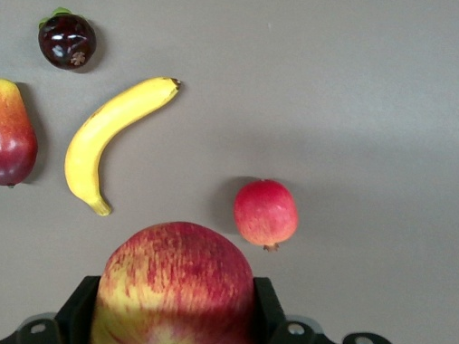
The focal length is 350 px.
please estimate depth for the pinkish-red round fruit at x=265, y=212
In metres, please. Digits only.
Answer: 0.391
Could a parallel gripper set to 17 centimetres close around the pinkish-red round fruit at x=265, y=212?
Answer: Yes.
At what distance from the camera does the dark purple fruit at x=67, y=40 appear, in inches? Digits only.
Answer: 14.6
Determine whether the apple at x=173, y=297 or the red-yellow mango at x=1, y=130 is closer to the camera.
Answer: apple
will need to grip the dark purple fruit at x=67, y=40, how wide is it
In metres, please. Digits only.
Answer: 0.059
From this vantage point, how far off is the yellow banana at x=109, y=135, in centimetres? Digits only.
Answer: 40.7
